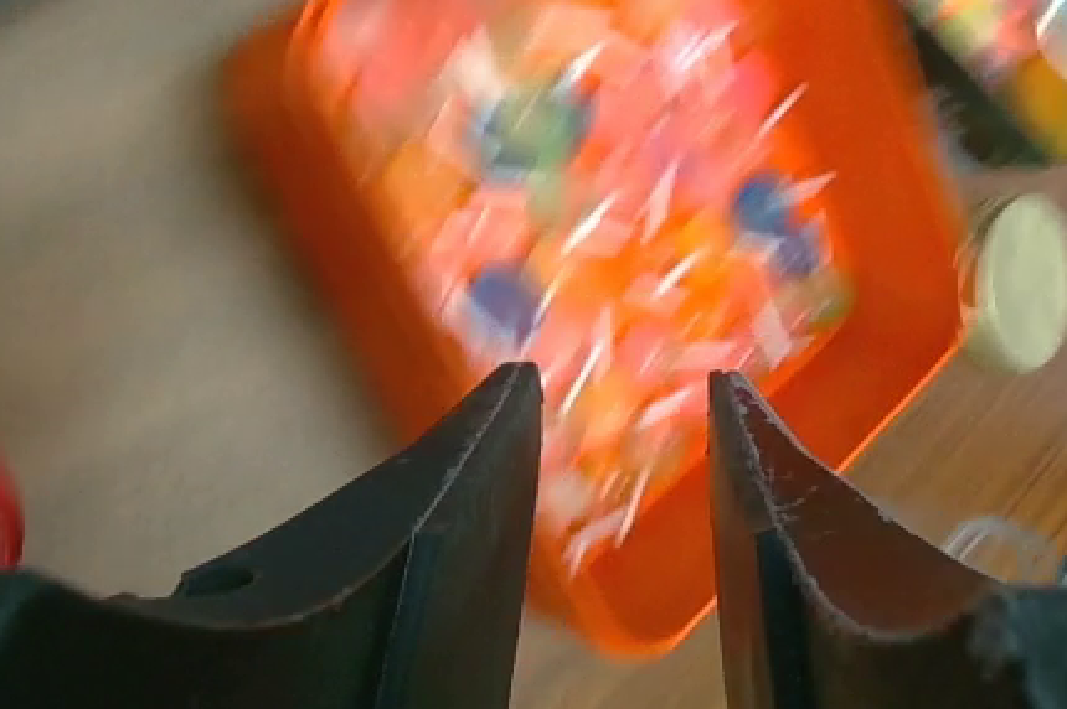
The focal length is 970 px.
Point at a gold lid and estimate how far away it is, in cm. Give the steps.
Position in the image: (1026, 266)
Endpoints: (1015, 372), (1034, 195)
Apparent size = √((1034 − 1015)² + (372 − 195)²) = 178 px
True size ≈ 8.5 cm
Depth = focal length × true size ÷ apparent size = 970 × 8.5 ÷ 178 = 46.3 cm
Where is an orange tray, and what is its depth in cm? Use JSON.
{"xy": [641, 591], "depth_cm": 27.5}
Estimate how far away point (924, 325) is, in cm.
34.8
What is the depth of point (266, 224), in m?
0.24
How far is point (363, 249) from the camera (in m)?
0.22
